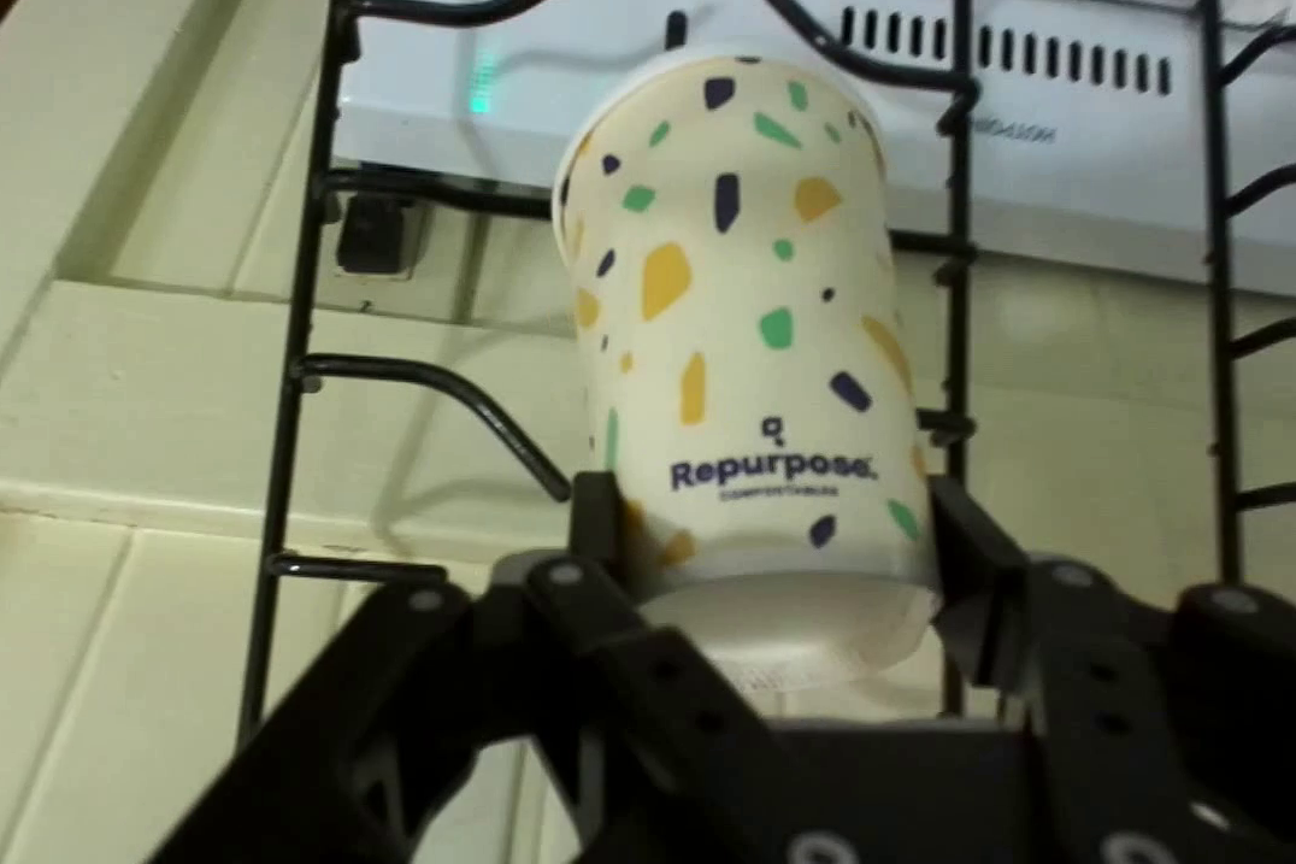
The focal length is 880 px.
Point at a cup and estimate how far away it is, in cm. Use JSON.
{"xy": [719, 175], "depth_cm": 16.9}
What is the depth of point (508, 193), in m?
0.42
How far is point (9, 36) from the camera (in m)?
0.46
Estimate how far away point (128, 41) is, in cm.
46.3
